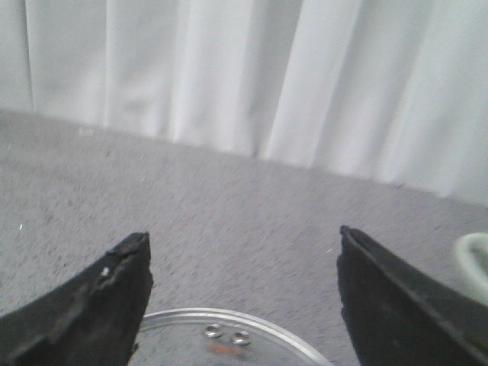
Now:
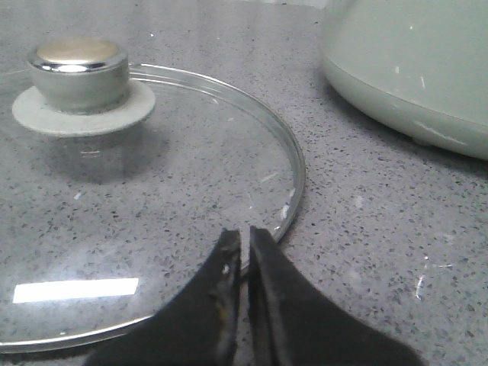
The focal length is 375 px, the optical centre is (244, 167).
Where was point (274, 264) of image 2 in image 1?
on the gripper
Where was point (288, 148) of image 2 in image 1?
out of view
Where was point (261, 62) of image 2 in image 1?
hidden
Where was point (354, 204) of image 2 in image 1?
out of view
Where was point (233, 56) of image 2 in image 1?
hidden
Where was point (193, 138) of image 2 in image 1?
out of view
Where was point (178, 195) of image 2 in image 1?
out of view
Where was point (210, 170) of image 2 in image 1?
out of view
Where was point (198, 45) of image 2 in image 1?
[308, 263]
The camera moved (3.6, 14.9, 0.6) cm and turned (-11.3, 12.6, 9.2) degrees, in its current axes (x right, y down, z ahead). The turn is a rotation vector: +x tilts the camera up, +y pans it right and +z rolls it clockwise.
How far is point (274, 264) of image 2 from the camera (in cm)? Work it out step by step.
Same point in image 1: it moves with the camera, so can't triangulate
Depth by eye ≈ 8.9 cm
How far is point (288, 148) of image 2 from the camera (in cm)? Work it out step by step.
Same point in image 1: out of view, so can't triangulate
Depth by eye ≈ 25.2 cm
